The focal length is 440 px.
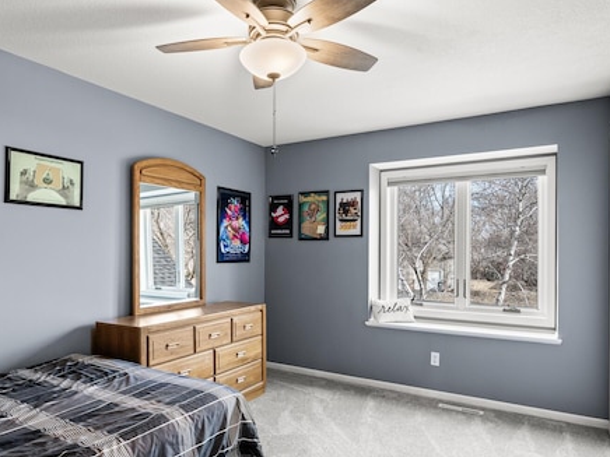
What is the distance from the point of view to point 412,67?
9.65 feet

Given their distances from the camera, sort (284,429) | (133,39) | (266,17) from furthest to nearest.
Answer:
(284,429) > (133,39) > (266,17)

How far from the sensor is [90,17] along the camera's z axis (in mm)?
2282

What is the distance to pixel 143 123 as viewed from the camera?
358cm

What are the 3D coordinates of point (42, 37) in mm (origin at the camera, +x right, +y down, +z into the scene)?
(-1484, -1078, 2491)

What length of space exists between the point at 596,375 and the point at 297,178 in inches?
125

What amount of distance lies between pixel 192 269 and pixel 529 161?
10.2 ft

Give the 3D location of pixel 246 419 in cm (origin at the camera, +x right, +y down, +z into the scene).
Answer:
(-30, 100, 224)

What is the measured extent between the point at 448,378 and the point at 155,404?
2.79m

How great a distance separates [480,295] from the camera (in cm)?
419

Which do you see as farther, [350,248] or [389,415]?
[350,248]

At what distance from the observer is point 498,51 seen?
107 inches

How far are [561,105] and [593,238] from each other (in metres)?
1.07

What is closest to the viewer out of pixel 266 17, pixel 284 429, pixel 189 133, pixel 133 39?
pixel 266 17

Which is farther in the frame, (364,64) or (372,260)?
(372,260)

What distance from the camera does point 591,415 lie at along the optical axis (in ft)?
11.2

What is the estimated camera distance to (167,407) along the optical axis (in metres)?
1.99

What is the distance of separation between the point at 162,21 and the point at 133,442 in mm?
2033

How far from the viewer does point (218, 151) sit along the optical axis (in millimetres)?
4387

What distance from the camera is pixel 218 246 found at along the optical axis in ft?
14.3

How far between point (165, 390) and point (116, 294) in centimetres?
136

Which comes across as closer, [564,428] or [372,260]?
[564,428]

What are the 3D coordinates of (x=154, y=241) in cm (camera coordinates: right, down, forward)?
(-125, 11, 361)
